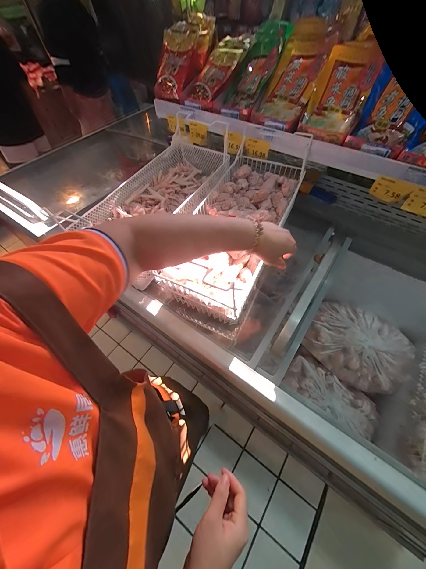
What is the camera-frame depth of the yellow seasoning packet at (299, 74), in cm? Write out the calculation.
Edges: (322, 17), (271, 128)
Real size parallel to the image plane ≈ 42.1 cm
Apparent size = √((322 − 271)² + (128 − 17)²) = 122 px
Focal length ≈ 210 px
Depth = focal length × real size / apparent size = 210 × 42.1 / 122 = 72.5 cm
